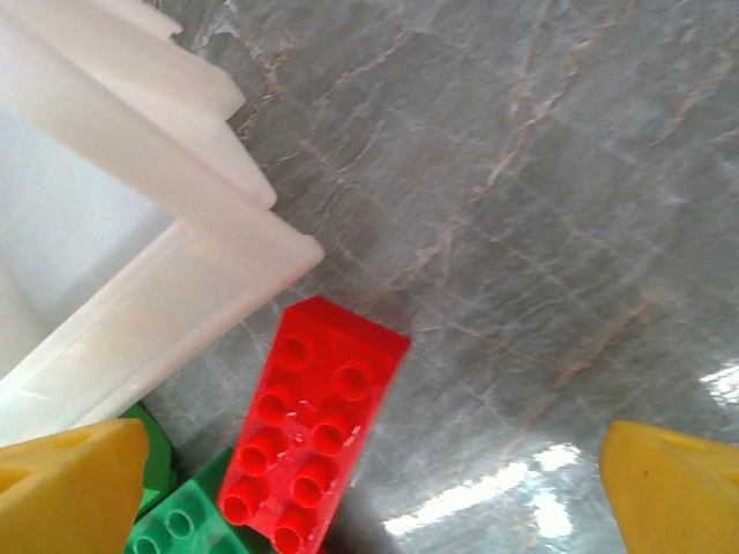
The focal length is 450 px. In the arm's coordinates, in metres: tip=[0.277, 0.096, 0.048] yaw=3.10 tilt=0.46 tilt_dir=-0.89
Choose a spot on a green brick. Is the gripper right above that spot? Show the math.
Green brick: at (186, 524)
Going straight down, the gripper lands at: (414, 385)
Gap right in the picture ≈ -0.061 m
Gap up in the picture ≈ -0.041 m
Picture right, in the arm's axes = (cos(yaw), sin(yaw)) = (cos(3.10), sin(3.10)) = (-0.999, 0.042)
Picture up, in the arm's axes = (-sin(yaw), cos(yaw)) = (-0.042, -0.999)
Move = gap right × picture right + gap up × picture up = -0.061 × (-0.999, 0.042) + (-0.041) × (-0.042, -0.999) = (0.063, 0.038) m
Goal = tip + move = (0.277, 0.096) + (0.063, 0.038) = (0.340, 0.134) m
Length of the move = √(0.063² + 0.038²) = 0.074 m
Lined up (within 0.02 m)? 0.074 ≥ 0.02, so no
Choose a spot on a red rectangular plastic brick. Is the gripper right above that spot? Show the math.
Red rectangular plastic brick: at (331, 362)
Going straight down, the gripper lands at: (414, 385)
Gap right in the picture ≈ -0.015 m
Gap up in the picture ≈ 0.011 m
Picture right, in the arm's axes = (cos(yaw), sin(yaw)) = (cos(3.10), sin(3.10)) = (-0.999, 0.042)
Picture up, in the arm's axes = (-sin(yaw), cos(yaw)) = (-0.042, -0.999)
Move = gap right × picture right + gap up × picture up = -0.015 × (-0.999, 0.042) + 0.011 × (-0.042, -0.999) = (0.015, -0.012) m
Goal = tip + move = (0.277, 0.096) + (0.015, -0.012) = (0.292, 0.084) m
Length of the move = √(0.015² + (-0.012)²) = 0.019 m
Lined up (within 0.02 m)? 0.019 < 0.02, so yes
